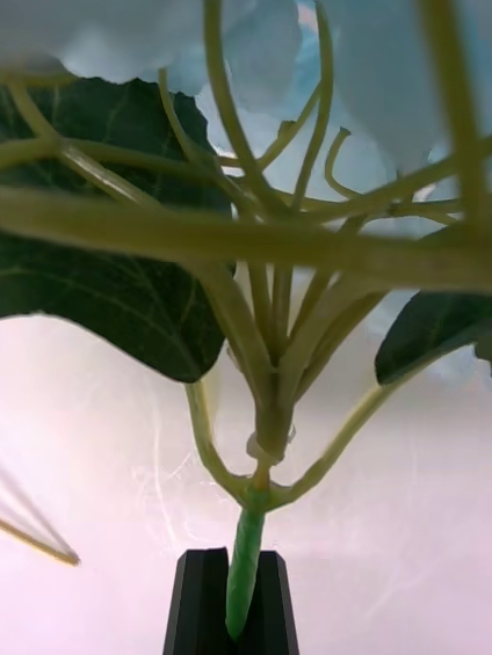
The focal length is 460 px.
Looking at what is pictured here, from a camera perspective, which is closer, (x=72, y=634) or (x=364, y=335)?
(x=364, y=335)

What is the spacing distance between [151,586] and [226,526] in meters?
0.046

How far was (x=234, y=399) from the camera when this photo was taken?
17.9 centimetres

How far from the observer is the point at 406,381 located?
0.560 feet

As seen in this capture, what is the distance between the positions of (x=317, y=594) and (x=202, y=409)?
9.2cm

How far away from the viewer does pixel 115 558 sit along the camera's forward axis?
194 millimetres

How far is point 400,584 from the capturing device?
0.601 ft

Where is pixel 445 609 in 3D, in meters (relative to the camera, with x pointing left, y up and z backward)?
(-0.081, -0.115, -0.183)

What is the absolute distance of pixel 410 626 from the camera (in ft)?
0.607

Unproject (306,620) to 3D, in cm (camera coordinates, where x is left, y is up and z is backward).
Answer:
(-2.6, -12.5, -18.9)

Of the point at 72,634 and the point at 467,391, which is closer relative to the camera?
the point at 467,391

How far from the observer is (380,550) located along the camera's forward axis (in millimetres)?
182

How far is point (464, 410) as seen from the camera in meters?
0.171

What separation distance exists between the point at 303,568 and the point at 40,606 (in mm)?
122

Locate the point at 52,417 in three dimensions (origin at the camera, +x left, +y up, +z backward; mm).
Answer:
(81, -38, -188)

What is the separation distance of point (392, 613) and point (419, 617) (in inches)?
0.42

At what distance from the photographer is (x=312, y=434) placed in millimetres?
178

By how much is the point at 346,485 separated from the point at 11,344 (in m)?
0.148

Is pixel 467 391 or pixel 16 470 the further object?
pixel 16 470

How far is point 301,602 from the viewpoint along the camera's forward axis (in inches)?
7.41
